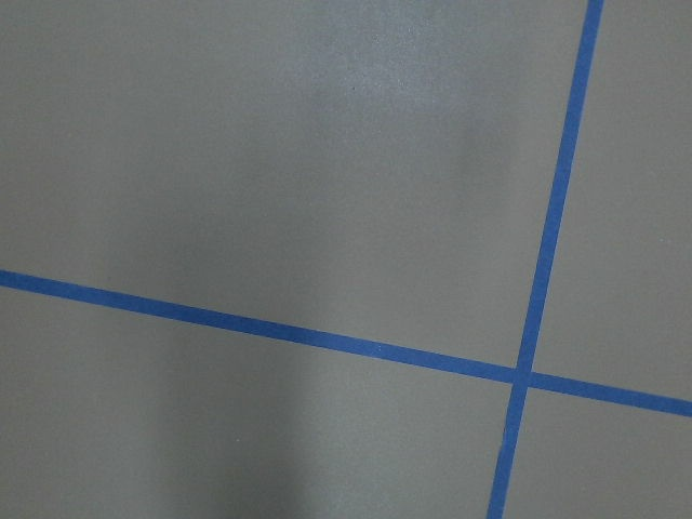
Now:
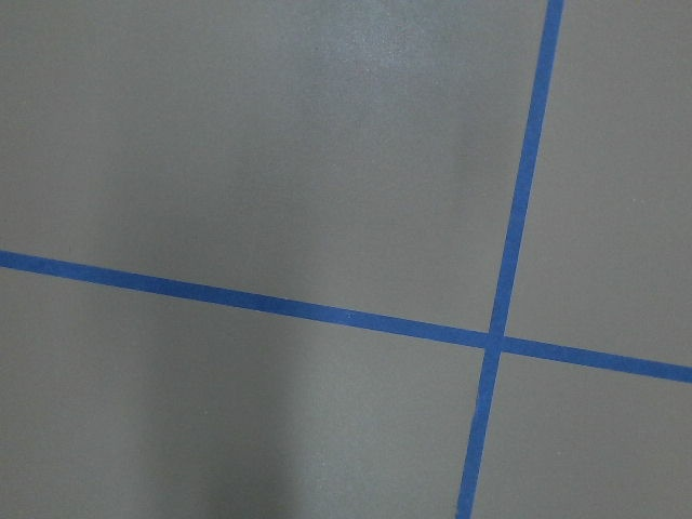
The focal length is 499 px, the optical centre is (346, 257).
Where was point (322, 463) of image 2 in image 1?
[347, 493]
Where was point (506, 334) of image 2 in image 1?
[533, 370]
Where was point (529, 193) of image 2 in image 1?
[558, 229]
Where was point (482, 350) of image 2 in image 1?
[509, 385]
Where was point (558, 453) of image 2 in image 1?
[583, 489]
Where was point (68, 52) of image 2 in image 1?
[108, 83]
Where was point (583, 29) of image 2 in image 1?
[615, 68]
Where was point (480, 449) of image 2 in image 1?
[505, 483]
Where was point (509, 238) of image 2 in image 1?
[538, 274]
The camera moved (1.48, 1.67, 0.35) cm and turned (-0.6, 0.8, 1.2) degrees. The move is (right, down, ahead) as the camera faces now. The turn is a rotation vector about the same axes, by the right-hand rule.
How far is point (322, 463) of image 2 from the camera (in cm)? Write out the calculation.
Match in image 1: (347, 493)
Lens distortion: small
Without the rotation = (347, 493) rotated by (0.6, -0.8, -1.2) degrees = (345, 487)
Shift in y = 487 - 463 = 24 px
Pixels from centre = 487 - 257 = 230 px
Depth = (focal length × move down - pixels from centre × move ahead) / shift = (499 × 1.67 - 230 × 0.35) / 24 = (833.33 - 80.5) / 24 = 752.83 / 24 = 31.4 cm
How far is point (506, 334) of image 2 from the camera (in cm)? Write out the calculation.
Match in image 1: (533, 370)
Lens distortion: small
Without the rotation = (533, 370) rotated by (0.6, -0.8, -1.2) degrees = (527, 360)
Shift in y = 360 - 334 = 26 px
Pixels from centre = 360 - 257 = 103 px
Depth = (focal length × move down - pixels from centre × move ahead) / shift = (499 × 1.67 - 103 × 0.35) / 26 = (833.33 - 36.05) / 26 = 797.28 / 26 = 30.7 cm
